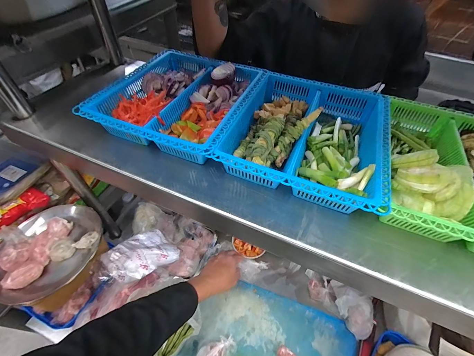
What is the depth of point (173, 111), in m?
0.38
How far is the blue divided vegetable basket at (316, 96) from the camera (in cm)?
36.4
